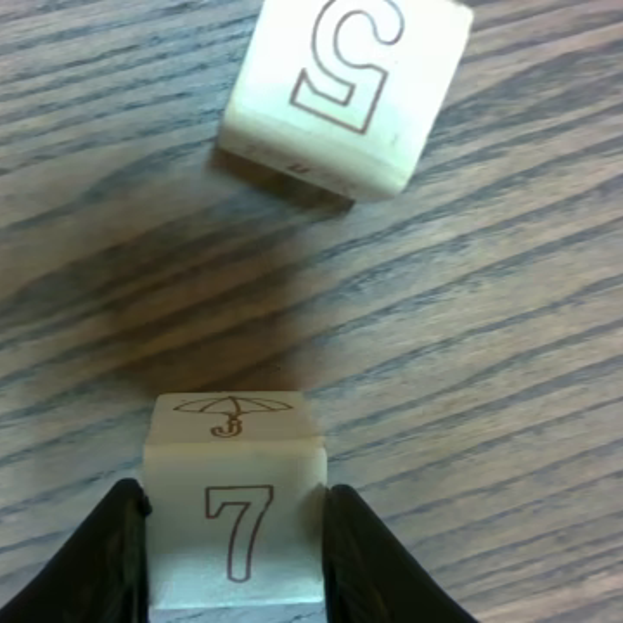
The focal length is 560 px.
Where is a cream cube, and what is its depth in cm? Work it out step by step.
Position in the image: (350, 59)
Edge pixels: (249, 45), (437, 111)
Apparent size = sqrt((437 - 249)^2 + (111 - 45)^2) = 199 px
Physical size ≈ 2.9 cm
Distance = focal length * physical size / apparent size = 560 * 2.9 / 199 = 8.2 cm
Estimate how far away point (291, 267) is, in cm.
11.6
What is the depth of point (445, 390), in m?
0.122
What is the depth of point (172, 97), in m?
0.110
